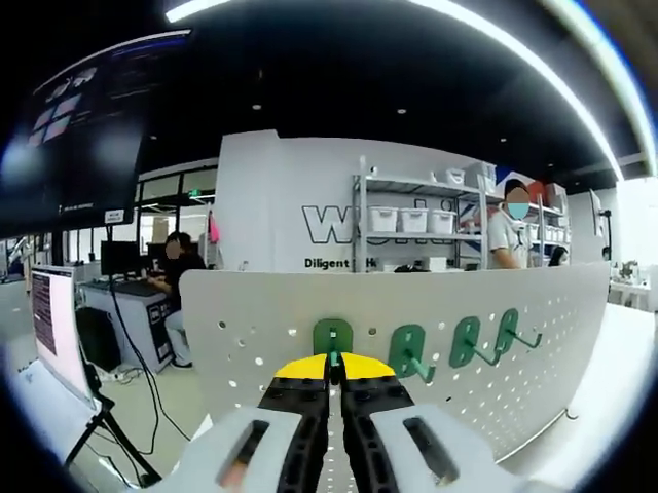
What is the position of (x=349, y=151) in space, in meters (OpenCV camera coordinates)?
(0.236, -1.313, 2.604)

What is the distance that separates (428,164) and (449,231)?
1.123 meters

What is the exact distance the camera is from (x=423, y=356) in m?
0.135

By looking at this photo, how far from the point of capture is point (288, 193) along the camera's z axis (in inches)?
101.62

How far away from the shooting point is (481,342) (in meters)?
0.136

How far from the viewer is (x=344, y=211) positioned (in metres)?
2.644

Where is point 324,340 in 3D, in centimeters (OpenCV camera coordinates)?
(-0.4, 5.5, 12.9)

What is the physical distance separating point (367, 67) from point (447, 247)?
244.1 centimetres

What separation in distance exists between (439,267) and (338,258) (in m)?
1.212

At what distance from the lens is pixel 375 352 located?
13.5cm

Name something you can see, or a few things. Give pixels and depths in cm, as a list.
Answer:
- green hook (332, 334): 12.8 cm
- pegboard (432, 307): 13.4 cm

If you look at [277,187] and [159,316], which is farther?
[277,187]

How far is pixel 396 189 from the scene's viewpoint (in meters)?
2.396

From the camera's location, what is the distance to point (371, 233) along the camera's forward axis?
6.675 feet

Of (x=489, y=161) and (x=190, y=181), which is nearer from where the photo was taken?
(x=489, y=161)

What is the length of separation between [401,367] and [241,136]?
3.121 m

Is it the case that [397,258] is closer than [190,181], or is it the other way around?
[397,258]

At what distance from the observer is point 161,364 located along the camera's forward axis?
4.343 ft
